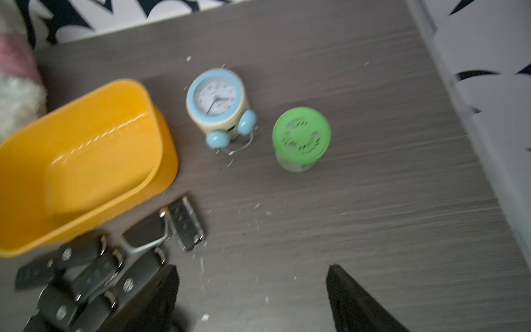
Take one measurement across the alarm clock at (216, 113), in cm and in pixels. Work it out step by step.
Real size ≈ 7.6 cm
Endpoints: (195, 124), (247, 99)
Size in pixels = √((247 - 195)² + (124 - 99)²) = 58 px
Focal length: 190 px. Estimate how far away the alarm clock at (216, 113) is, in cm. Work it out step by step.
Distance from the camera = focal length · real size / size in pixels = 190 · 7.6 / 58 = 24.9 cm
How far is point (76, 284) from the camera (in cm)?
25.4
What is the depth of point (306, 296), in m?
0.225
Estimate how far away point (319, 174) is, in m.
0.264
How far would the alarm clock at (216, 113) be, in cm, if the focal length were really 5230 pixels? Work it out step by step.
Distance from the camera = focal length · real size / size in pixels = 5230 · 7.6 / 58 = 685.3 cm
